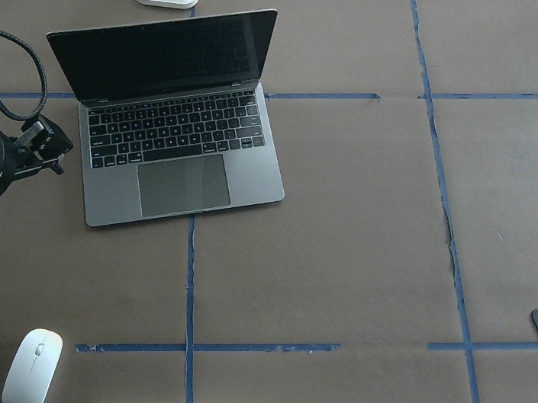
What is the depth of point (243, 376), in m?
0.740
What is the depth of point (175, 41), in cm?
91.2
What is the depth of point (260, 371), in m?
0.748
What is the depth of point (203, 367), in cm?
74.7
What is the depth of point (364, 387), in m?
0.739
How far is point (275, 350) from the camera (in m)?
0.758
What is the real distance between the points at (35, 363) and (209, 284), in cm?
26.2
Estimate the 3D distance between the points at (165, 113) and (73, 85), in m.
0.166
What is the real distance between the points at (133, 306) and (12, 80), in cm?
43.1
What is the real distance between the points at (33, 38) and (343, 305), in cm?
67.4
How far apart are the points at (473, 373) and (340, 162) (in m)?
0.352
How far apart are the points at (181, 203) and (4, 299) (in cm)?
29.4
